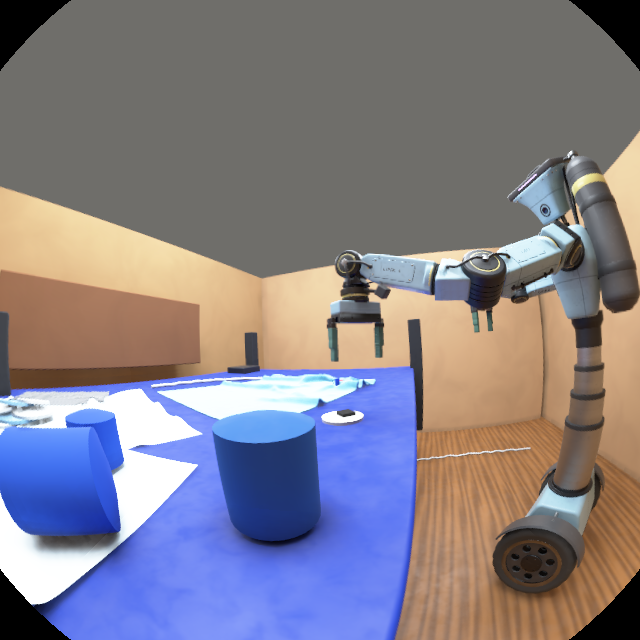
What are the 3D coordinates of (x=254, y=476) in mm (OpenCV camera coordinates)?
(-50, 120, 157)

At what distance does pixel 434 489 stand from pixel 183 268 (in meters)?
2.459

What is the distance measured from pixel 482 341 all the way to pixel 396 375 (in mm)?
1420

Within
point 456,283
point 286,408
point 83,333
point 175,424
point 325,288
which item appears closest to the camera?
point 456,283

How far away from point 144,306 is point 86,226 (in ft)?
2.304

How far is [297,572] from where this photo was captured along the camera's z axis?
11.7 cm

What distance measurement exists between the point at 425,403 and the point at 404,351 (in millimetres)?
566

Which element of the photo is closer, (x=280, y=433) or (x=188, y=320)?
(x=280, y=433)

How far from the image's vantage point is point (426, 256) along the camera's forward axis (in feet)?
7.384

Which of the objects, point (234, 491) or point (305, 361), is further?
point (305, 361)

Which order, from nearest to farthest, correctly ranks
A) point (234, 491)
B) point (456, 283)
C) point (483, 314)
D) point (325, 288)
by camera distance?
point (234, 491) < point (456, 283) < point (483, 314) < point (325, 288)

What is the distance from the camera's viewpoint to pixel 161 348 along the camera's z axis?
135.3 centimetres

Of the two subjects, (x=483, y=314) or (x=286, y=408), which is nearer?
(x=286, y=408)

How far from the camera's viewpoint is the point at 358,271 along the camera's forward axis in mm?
536

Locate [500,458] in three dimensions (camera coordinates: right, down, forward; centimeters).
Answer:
(133.3, 102.3, 125.2)

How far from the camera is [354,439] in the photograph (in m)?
0.417

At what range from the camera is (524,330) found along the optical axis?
5.979ft

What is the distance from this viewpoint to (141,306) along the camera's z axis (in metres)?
1.229

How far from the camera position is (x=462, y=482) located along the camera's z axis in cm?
112.5

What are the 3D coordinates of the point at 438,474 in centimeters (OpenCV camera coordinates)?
(80.9, 105.5, 130.0)

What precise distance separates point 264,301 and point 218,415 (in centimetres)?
240.3

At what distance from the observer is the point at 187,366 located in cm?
177.4

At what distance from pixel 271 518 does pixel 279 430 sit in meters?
0.081
